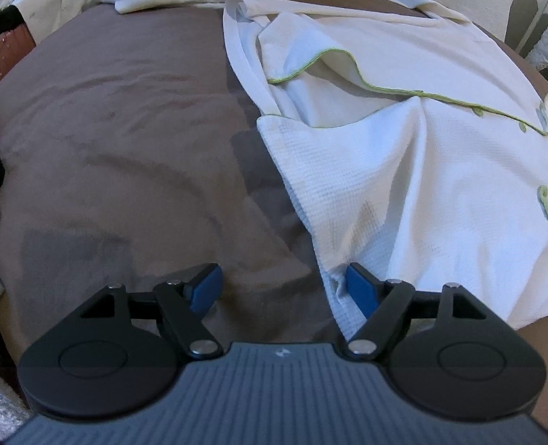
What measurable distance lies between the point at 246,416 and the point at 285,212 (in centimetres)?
14.6

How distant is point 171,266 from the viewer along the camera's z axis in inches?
6.33

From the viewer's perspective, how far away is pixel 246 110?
209 millimetres

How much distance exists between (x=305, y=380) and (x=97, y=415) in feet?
0.15

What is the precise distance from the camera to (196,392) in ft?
0.16

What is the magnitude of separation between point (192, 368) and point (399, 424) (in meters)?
0.05

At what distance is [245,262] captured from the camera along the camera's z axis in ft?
0.55

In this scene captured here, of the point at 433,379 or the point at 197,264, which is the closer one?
the point at 433,379

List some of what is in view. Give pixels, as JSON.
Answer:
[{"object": "white waffle-knit garment", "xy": [404, 184]}]

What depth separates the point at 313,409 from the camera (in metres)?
0.04

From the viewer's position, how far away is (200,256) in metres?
0.17

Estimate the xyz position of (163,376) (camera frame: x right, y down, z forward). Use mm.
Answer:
(-25, 35, 51)

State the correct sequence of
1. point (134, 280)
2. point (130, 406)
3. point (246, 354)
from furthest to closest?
point (134, 280), point (246, 354), point (130, 406)

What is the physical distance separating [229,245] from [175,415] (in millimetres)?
132

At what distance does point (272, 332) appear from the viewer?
154 millimetres

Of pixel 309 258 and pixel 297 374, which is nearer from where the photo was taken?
pixel 297 374

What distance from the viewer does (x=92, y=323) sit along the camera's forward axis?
0.209 ft

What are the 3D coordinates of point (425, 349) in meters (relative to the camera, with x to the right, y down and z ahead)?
(0.040, 0.034, 0.057)
